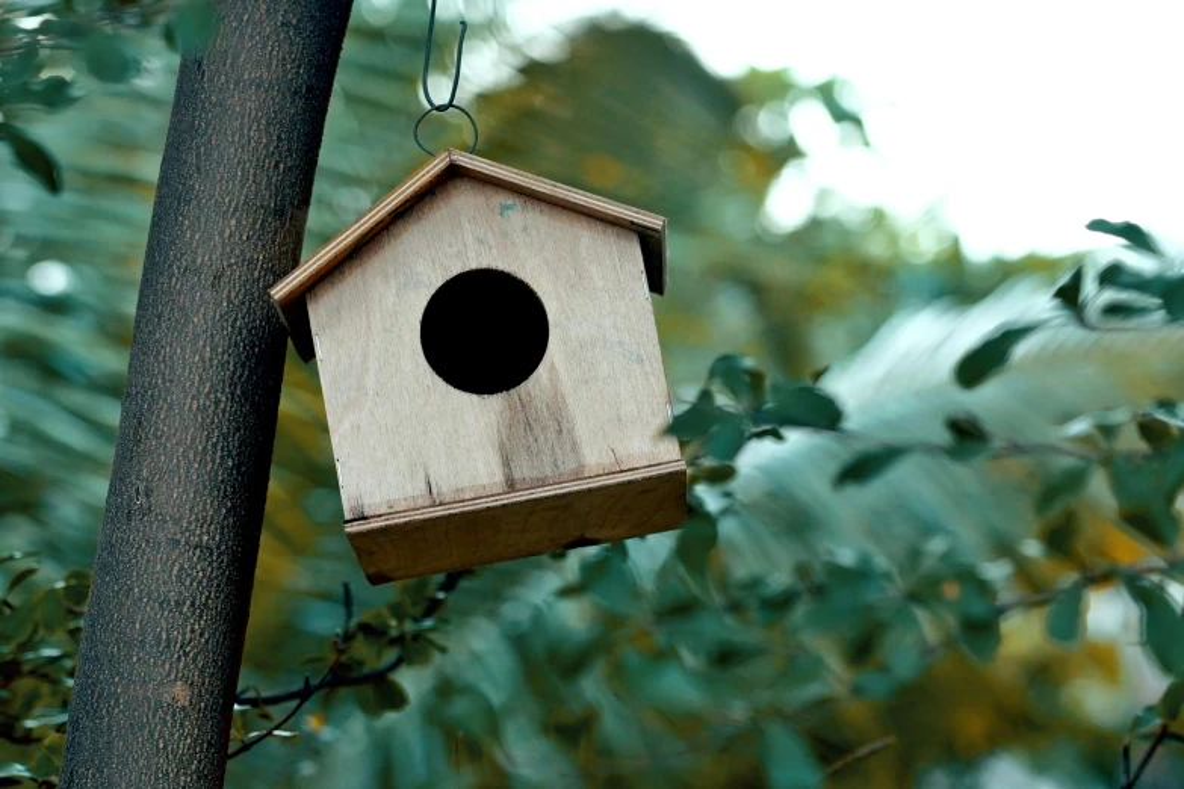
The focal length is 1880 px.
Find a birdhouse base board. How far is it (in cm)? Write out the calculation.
Location: (520, 525)
Edges: (354, 552), (684, 491)
Apparent size = sqrt((684 - 354)^2 + (552 - 491)^2) = 336 px
Actual size: about 13.9 cm
Distance from the camera = focal length * actual size / apparent size = 1880 * 13.9 / 336 = 77.8 cm
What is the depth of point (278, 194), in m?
0.77
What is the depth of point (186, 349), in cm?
74.4
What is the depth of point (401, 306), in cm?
78.9
